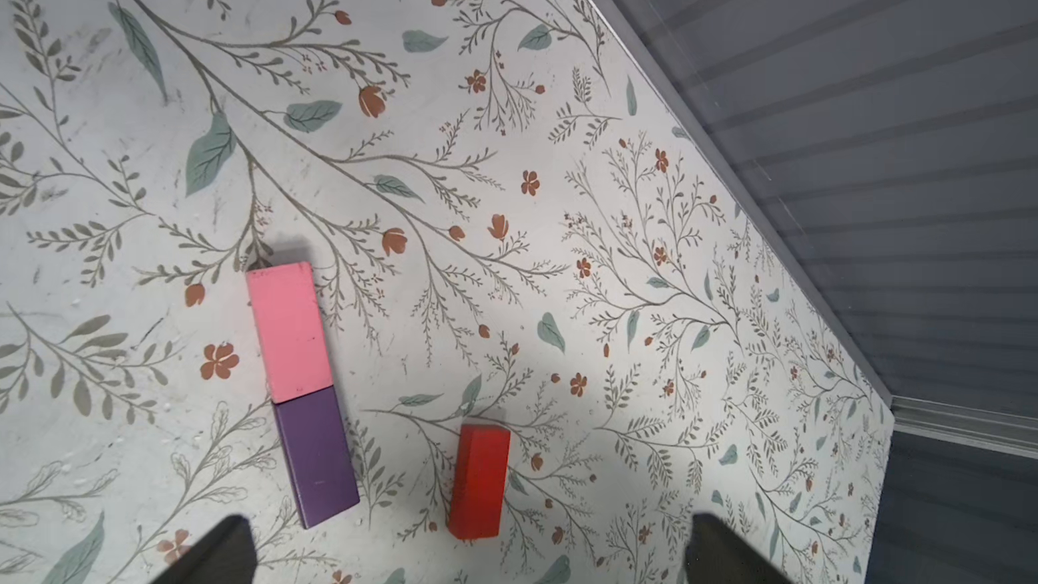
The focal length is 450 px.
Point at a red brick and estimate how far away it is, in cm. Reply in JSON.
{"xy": [478, 481], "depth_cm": 26.7}
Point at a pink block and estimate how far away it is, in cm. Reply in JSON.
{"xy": [288, 333], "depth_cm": 21.4}
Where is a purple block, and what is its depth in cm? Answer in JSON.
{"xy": [316, 458], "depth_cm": 21.9}
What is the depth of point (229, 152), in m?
0.214
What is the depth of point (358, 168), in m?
0.247
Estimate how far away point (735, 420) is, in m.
0.439
